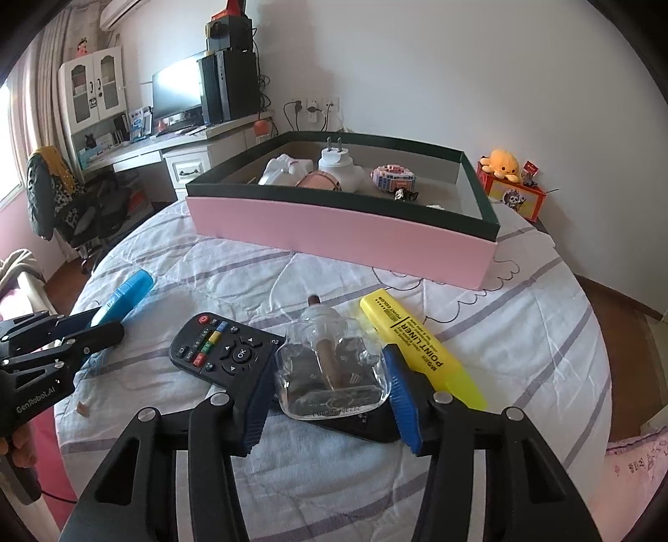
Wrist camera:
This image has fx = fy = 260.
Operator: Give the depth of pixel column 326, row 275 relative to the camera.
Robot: roughly 195 mm
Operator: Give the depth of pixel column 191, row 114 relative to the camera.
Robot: roughly 1157 mm
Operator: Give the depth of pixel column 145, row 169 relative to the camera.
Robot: roughly 1674 mm
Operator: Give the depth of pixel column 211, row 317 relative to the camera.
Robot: roughly 156 mm
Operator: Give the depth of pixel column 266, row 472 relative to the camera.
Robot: roughly 95 mm
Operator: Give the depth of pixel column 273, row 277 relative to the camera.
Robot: roughly 194 mm
